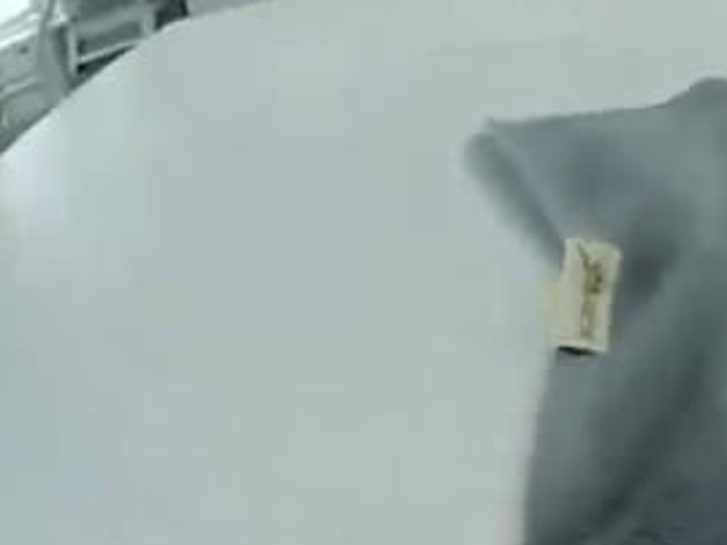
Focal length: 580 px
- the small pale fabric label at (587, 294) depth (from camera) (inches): 7.1
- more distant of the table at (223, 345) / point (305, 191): point (305, 191)
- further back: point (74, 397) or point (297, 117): point (297, 117)
